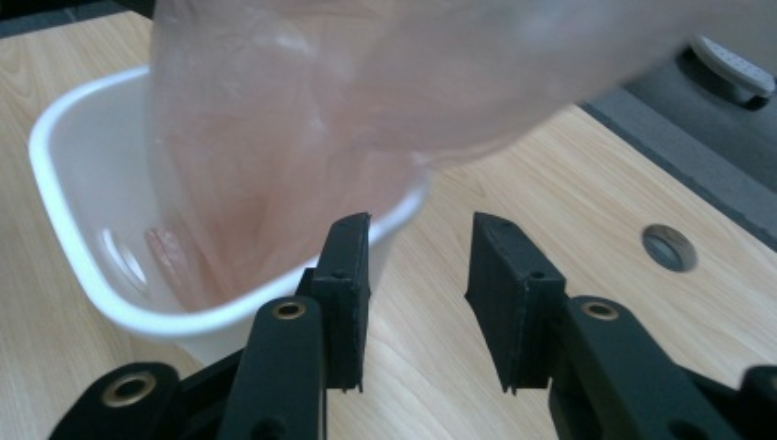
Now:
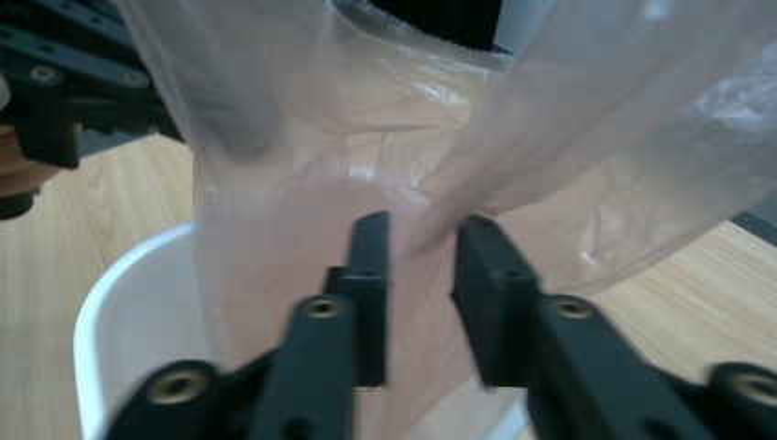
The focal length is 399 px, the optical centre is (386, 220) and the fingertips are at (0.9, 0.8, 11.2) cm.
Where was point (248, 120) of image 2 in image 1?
out of view
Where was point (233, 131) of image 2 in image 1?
out of view
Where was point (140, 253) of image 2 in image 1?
[84, 94]
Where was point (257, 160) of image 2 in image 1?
[207, 12]
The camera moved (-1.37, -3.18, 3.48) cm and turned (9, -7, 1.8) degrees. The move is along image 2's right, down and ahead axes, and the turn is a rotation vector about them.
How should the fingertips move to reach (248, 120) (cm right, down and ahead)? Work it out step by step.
Match in image 1: out of view, so can't triangulate
Depth by eye ≈ 12.3 cm
Right of the camera = (x - centre x) · depth / focal length = (248 - 386) · 12.3 / 399 = -4.3 cm
Down from the camera = (y - centre y) · depth / focal length = (120 - 220) · 12.3 / 399 = -3.1 cm
Offset = (right, down, depth) - fingertips = (-4.3, -3.1, 12.3) - (0.9, 0.8, 11.2) = (-5.2, -3.9, 1.1) cm
Between the fingers? no
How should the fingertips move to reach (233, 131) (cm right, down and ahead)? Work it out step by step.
Match in image 1: out of view, so can't triangulate
Depth by eye ≈ 12.6 cm
Right of the camera = (x - centre x) · depth / focal length = (233 - 386) · 12.6 / 399 = -4.8 cm
Down from the camera = (y - centre y) · depth / focal length = (131 - 220) · 12.6 / 399 = -2.8 cm
Offset = (right, down, depth) - fingertips = (-4.8, -2.8, 12.6) - (0.9, 0.8, 11.2) = (-5.7, -3.6, 1.4) cm
Between the fingers? no
